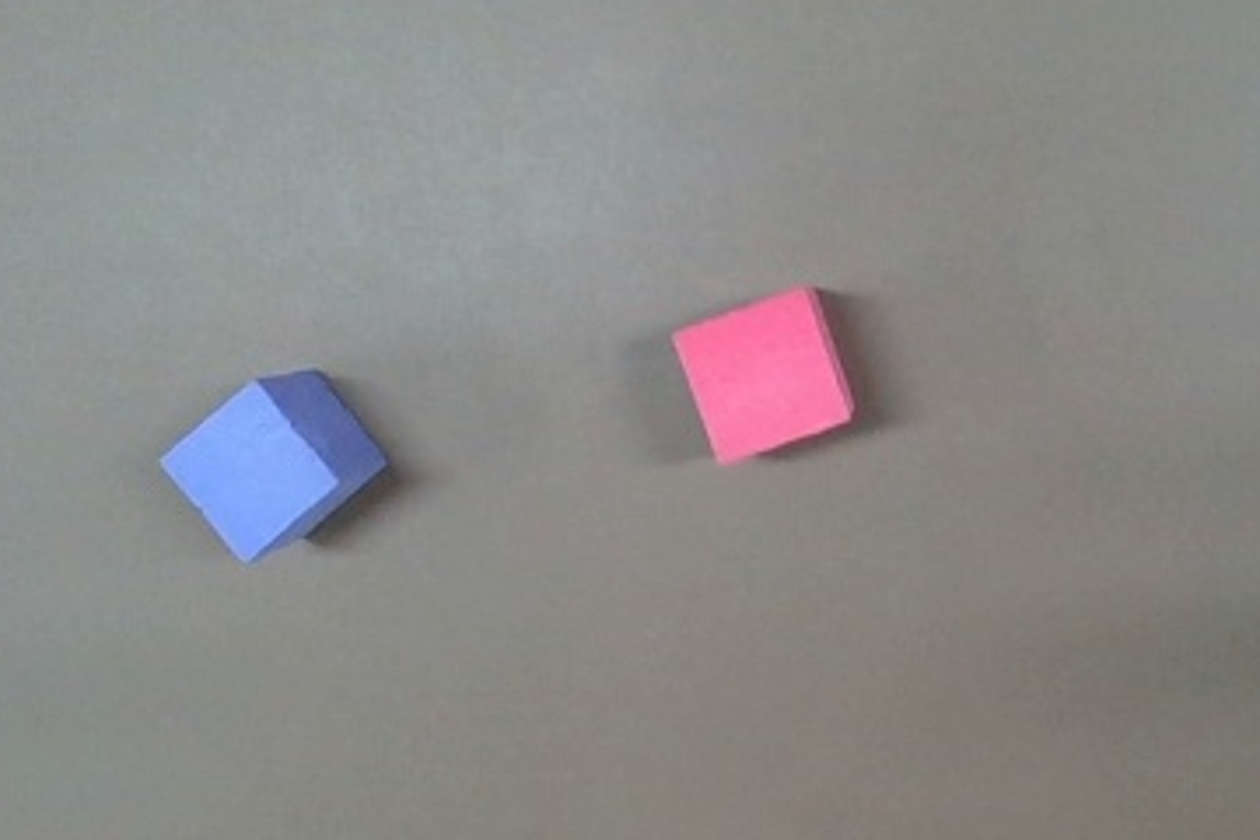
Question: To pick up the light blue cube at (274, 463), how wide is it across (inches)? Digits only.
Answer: 3.1

